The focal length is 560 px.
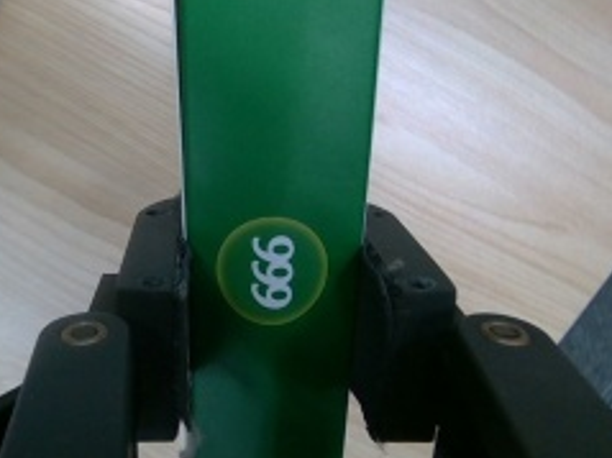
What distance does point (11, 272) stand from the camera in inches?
10.79

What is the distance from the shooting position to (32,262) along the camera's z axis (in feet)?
0.900

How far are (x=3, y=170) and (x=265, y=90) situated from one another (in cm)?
23.2

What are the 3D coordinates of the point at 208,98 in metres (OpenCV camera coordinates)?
(-0.015, -0.020, 0.082)

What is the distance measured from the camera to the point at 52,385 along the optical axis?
0.194 feet

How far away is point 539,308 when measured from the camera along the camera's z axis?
1.056 feet

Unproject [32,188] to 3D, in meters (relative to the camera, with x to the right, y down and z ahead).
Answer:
(-0.140, -0.021, 0.266)

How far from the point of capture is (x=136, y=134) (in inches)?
10.55

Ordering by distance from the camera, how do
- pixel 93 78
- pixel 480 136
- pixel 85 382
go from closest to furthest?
pixel 85 382
pixel 93 78
pixel 480 136

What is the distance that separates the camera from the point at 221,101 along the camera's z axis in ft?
0.269

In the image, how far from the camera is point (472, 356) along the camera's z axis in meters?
0.072

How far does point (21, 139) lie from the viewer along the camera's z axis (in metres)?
0.260

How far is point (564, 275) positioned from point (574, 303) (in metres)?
0.017

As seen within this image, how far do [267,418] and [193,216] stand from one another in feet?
0.122

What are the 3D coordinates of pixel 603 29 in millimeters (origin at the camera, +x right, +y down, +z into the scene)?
(141, -97, 291)

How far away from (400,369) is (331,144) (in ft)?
0.112

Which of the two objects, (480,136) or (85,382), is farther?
(480,136)

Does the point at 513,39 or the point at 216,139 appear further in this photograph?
the point at 513,39

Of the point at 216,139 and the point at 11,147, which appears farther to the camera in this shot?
the point at 11,147

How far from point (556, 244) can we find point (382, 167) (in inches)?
4.01

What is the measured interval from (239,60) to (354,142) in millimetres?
21

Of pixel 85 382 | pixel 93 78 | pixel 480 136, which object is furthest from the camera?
pixel 480 136

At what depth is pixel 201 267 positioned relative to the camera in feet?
0.289
